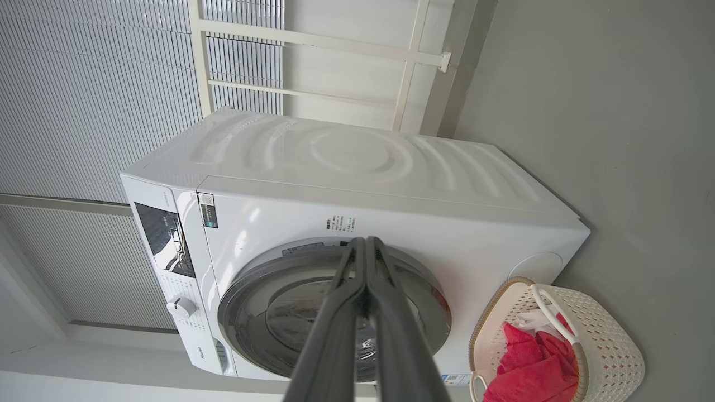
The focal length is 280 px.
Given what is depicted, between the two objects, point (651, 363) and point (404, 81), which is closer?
point (651, 363)

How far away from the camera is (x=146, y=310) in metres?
1.940

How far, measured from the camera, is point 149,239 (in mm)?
475

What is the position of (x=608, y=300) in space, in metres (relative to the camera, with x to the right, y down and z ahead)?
(0.420, 0.168, 0.441)

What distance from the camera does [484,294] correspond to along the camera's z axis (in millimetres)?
543

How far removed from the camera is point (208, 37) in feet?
3.623

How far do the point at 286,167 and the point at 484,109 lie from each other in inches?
28.69

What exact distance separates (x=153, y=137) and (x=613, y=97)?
1687mm

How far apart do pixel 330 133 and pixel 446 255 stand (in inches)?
15.77

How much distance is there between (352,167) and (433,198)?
0.556ft

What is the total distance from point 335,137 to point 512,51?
57.1cm

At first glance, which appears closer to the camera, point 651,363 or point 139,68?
point 651,363

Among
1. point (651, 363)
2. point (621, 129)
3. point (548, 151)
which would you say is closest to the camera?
point (651, 363)

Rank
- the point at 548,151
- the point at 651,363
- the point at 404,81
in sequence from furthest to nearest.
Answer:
1. the point at 404,81
2. the point at 548,151
3. the point at 651,363

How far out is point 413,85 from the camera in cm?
120.6

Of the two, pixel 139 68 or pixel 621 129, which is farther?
pixel 139 68

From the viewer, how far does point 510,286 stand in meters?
0.511

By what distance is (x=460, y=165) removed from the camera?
62.8 centimetres

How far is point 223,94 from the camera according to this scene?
122.8 centimetres

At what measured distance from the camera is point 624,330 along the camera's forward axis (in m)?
0.406

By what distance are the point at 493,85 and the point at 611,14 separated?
1.337 feet

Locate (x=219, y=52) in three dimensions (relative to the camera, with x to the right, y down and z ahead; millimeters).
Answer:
(-570, -612, 1137)

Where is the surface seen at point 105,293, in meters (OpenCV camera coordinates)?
(-1.746, 0.660, 1.861)
